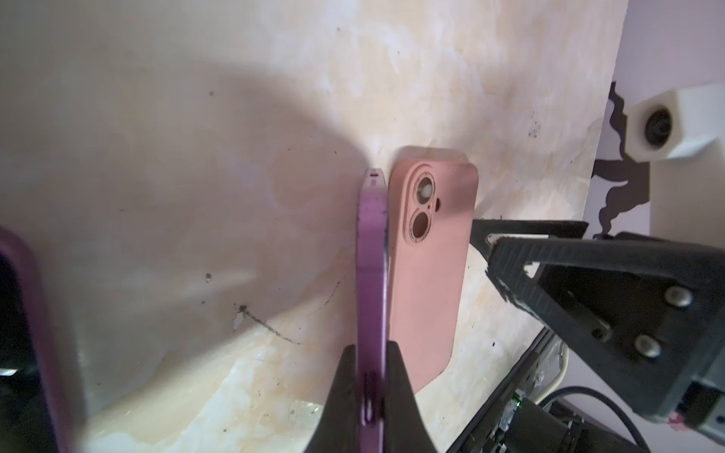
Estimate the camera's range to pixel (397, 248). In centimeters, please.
Somewhere near 13.0 centimeters.
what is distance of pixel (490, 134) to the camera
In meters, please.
Maybe 0.186 meters.
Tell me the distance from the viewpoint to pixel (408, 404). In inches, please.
Close to 2.6 inches.
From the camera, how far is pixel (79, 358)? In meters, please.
I'd say 0.072 meters.
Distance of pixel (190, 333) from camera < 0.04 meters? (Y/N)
N
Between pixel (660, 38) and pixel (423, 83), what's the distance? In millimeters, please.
It's about 501 millimeters.
